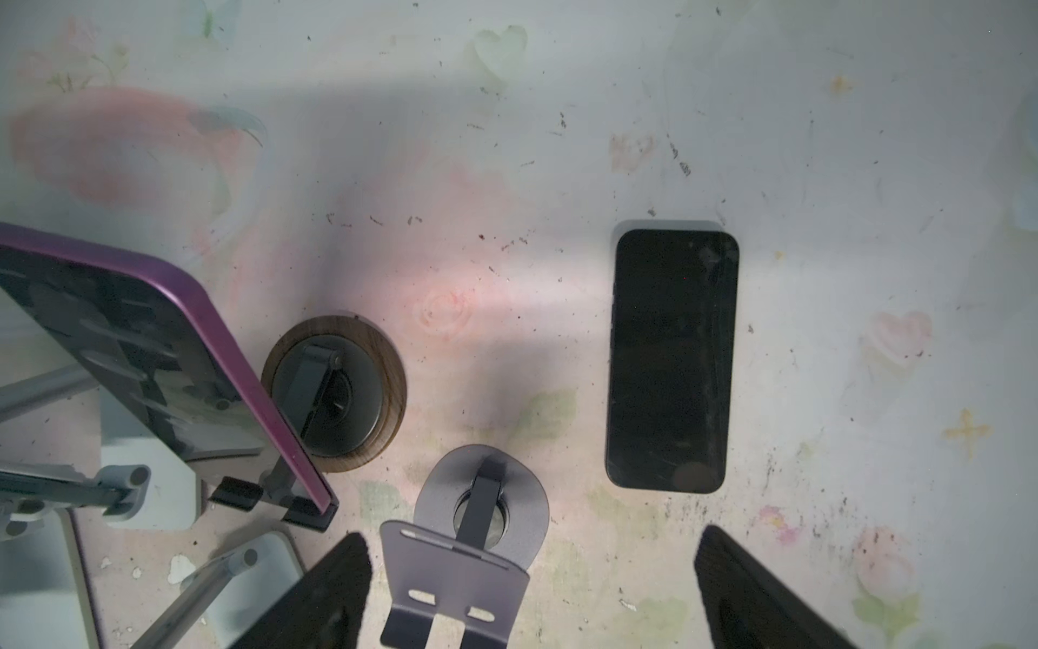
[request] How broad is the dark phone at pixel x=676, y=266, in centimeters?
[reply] 7.2 cm
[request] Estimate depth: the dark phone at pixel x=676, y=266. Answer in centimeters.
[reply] 22.1 cm
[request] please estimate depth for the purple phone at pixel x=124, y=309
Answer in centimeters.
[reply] 10.8 cm
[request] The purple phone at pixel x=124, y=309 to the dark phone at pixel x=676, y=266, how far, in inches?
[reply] 9.5 in
